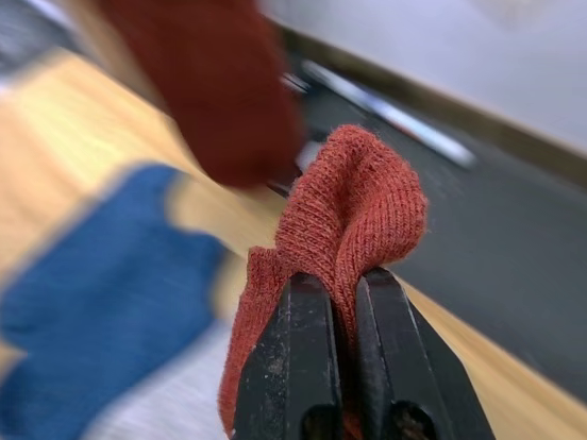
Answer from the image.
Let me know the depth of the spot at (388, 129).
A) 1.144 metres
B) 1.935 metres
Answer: A)
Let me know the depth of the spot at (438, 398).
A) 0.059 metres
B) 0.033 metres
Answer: A)
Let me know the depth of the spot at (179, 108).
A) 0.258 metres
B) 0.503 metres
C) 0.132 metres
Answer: A)
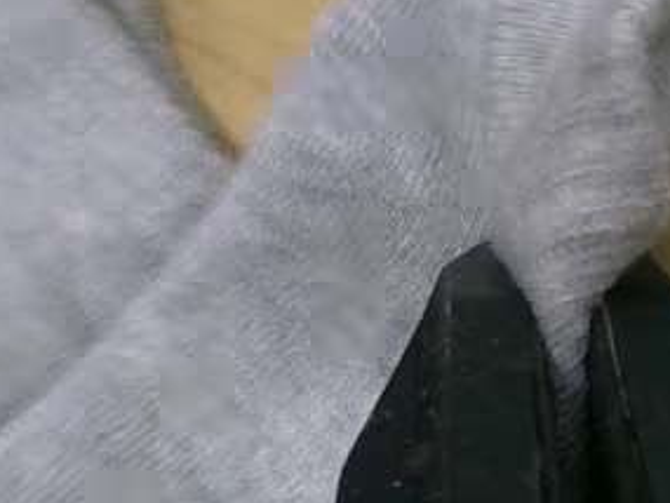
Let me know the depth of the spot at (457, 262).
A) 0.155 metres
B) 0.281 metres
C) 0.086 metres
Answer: C)
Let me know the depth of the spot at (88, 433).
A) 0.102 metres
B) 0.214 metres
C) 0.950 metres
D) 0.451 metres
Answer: A)
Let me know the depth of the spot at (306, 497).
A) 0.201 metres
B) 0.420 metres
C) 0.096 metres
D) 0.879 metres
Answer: C)
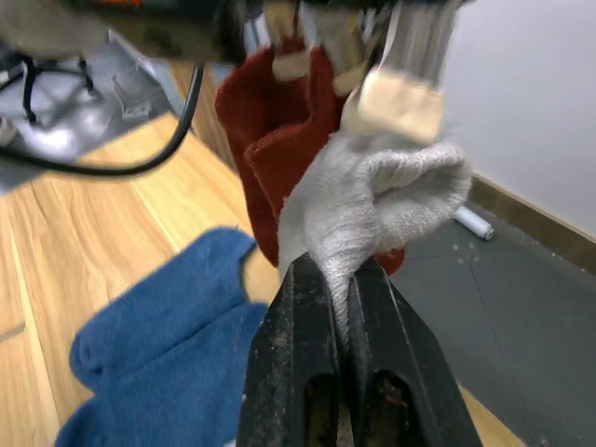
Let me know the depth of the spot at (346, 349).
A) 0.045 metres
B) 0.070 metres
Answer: B)
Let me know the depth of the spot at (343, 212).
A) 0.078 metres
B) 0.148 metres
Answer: A)
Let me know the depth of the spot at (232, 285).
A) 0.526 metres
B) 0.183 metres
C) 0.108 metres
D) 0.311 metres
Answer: D)
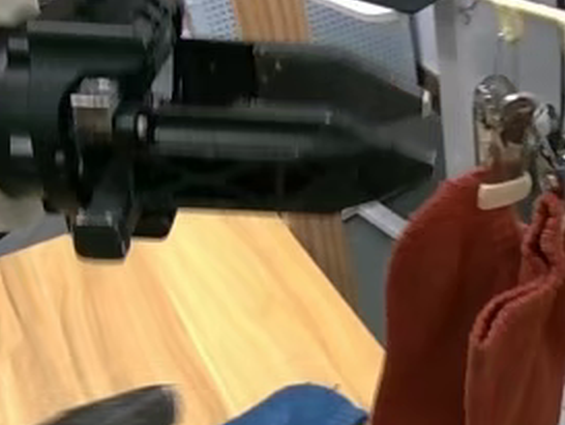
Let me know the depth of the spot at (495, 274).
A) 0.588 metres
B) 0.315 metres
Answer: B)
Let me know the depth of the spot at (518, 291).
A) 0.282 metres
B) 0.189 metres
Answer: A)
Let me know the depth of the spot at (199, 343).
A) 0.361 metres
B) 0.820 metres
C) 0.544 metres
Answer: C)
